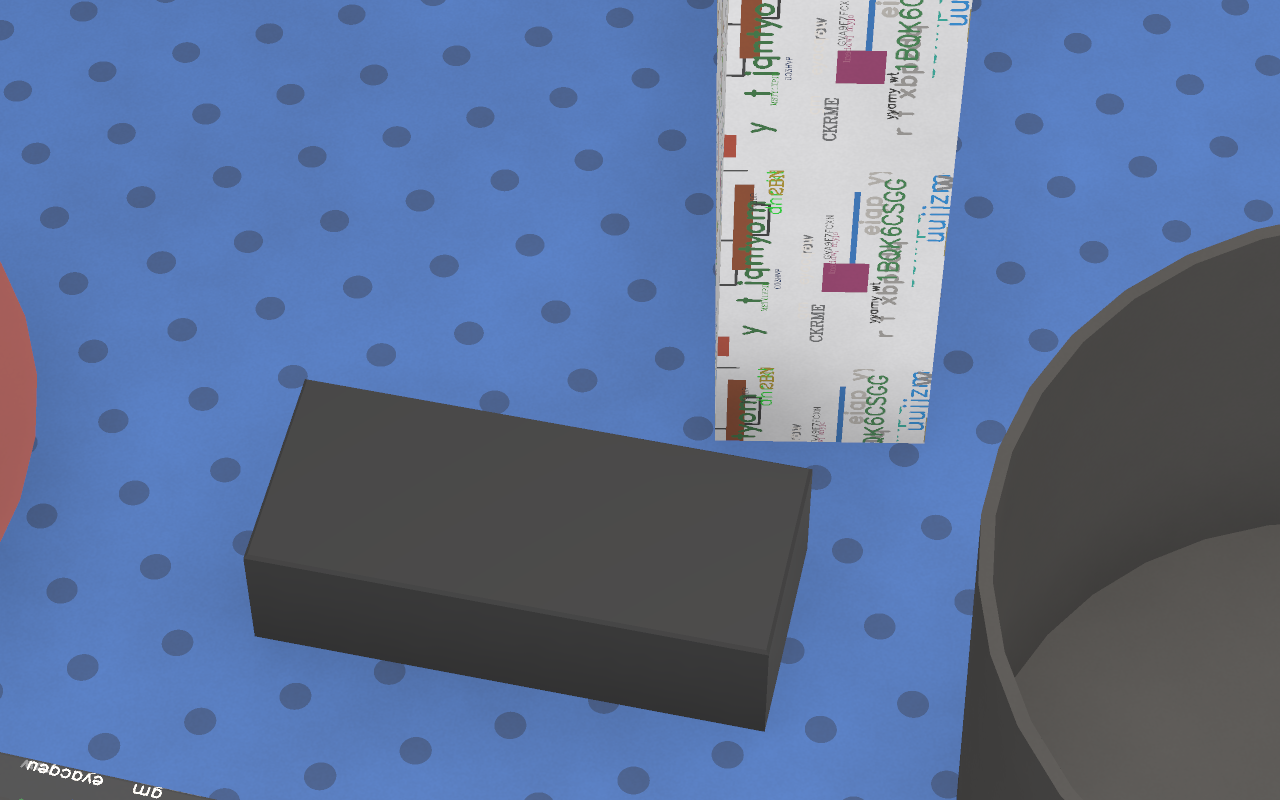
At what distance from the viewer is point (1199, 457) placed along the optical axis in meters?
0.864

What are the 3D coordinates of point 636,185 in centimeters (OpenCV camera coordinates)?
(-0.1, -5.6, 96.6)

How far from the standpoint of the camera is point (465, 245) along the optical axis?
954mm

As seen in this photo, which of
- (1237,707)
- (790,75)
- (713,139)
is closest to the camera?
(790,75)

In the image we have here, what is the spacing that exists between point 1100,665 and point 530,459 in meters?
0.143

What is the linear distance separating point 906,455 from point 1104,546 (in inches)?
2.56

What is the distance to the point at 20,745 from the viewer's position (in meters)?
0.863

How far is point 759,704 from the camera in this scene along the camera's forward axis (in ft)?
2.807

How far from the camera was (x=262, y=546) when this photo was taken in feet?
2.805

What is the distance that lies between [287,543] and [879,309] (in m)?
0.150

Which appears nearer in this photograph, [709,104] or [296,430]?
[296,430]

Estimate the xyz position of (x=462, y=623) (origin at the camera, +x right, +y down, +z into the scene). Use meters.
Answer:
(-0.041, 0.052, 0.856)

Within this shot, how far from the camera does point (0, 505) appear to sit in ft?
2.892

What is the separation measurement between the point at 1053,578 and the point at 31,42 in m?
0.326

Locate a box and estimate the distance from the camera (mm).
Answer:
(530, 553), 854 mm

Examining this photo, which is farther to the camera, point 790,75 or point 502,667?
point 502,667

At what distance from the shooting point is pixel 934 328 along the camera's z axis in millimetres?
878

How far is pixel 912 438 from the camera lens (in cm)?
91.4
